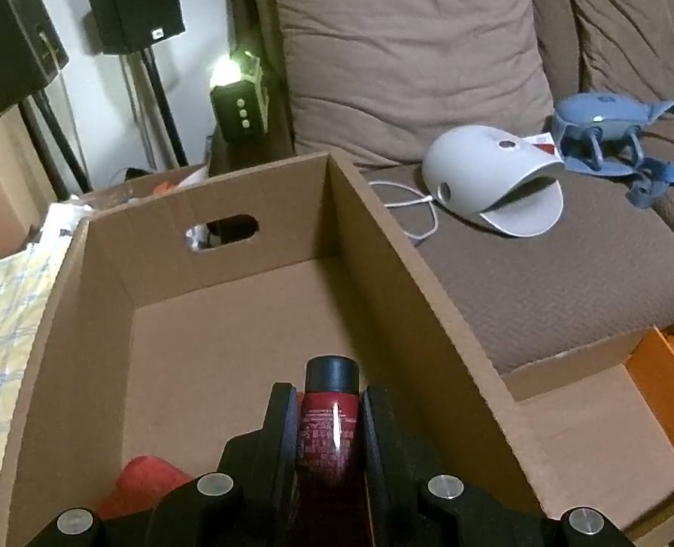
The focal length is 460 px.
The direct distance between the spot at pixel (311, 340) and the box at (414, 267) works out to fifteen centimetres.
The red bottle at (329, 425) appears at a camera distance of eleven centimetres.
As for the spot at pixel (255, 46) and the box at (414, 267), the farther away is the spot at pixel (255, 46).
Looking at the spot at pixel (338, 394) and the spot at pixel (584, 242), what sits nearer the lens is the spot at pixel (338, 394).
